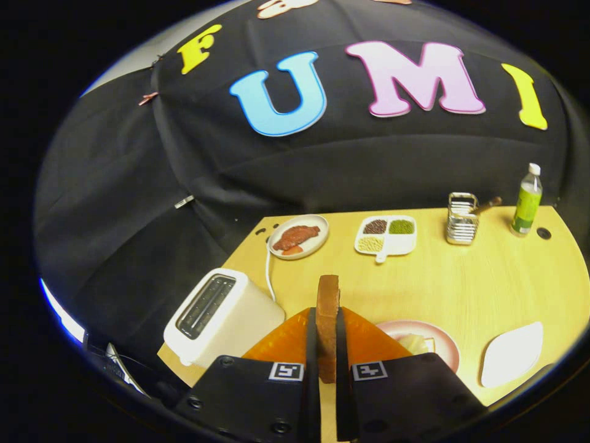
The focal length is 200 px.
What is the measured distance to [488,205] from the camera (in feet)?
0.862

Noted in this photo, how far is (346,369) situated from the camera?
0.063m

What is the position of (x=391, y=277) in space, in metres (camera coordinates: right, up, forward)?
(0.211, -0.143, 0.392)

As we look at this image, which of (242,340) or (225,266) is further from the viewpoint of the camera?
(225,266)

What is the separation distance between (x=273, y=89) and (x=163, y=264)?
949mm

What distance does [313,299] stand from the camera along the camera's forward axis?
16.66 inches

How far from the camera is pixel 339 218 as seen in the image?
28.30 inches

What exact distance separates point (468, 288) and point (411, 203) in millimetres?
419

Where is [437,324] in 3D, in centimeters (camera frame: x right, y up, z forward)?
(24.2, -21.1, 24.4)

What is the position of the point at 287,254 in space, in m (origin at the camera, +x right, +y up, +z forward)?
(-0.023, -0.114, 0.606)

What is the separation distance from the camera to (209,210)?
1001 mm

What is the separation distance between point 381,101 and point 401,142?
16.1 centimetres

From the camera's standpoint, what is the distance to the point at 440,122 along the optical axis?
40.5 cm

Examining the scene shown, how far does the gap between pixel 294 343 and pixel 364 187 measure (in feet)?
2.133

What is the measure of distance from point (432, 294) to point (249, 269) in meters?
0.525

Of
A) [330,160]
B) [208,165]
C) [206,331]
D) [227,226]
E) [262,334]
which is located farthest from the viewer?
[227,226]

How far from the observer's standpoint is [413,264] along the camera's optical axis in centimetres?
39.8

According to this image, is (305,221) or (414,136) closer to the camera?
(414,136)

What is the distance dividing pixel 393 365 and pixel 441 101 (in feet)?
2.200

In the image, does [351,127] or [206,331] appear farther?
[351,127]

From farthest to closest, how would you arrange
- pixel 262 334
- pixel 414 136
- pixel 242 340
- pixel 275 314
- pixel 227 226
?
pixel 227 226, pixel 414 136, pixel 275 314, pixel 262 334, pixel 242 340

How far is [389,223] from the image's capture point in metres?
0.543

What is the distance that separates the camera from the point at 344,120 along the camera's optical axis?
0.535 meters
